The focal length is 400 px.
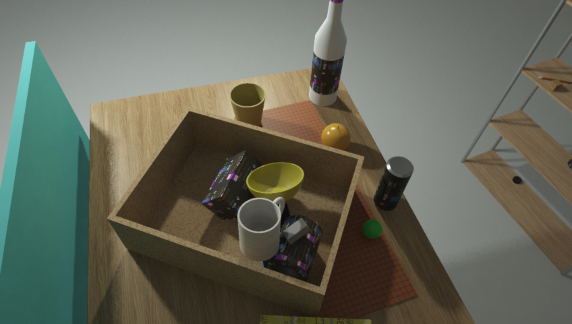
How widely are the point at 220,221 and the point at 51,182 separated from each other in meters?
0.352

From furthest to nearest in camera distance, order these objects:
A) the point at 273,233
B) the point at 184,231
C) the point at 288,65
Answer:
1. the point at 288,65
2. the point at 184,231
3. the point at 273,233

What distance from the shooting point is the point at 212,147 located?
3.102 feet

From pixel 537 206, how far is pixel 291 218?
1.532m

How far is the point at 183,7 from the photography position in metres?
2.687

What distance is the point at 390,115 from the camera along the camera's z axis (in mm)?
2129

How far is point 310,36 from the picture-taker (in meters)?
2.539

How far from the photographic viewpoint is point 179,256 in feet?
2.379

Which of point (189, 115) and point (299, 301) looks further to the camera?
point (189, 115)

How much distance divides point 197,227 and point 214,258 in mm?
168

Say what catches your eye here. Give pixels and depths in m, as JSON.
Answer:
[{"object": "can", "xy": [393, 183], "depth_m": 0.788}, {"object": "cup", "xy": [248, 98], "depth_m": 0.999}, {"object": "block", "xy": [295, 231], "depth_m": 0.713}, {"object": "mug", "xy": [260, 221], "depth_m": 0.736}]

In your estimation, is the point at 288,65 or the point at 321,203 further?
the point at 288,65

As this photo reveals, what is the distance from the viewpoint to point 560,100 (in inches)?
54.82

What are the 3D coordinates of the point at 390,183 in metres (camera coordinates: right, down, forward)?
(0.210, 0.044, 0.794)

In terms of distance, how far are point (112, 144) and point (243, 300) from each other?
1.658 ft

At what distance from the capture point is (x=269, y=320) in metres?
0.680

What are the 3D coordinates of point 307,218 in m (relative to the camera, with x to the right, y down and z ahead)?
(0.040, 0.107, 0.754)

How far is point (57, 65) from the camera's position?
90.02 inches
